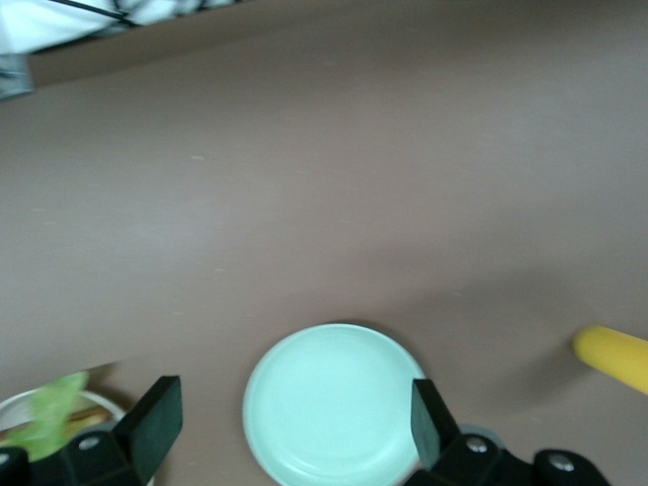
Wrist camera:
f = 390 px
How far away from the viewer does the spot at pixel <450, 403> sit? 17.7 inches.
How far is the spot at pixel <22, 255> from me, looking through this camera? 17.1 inches.
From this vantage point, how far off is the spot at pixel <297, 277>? 17.3 inches.
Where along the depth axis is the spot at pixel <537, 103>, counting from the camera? 17.0 inches.
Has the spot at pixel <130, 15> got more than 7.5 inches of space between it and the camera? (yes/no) Yes.
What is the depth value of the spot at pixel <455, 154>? 17.1 inches.
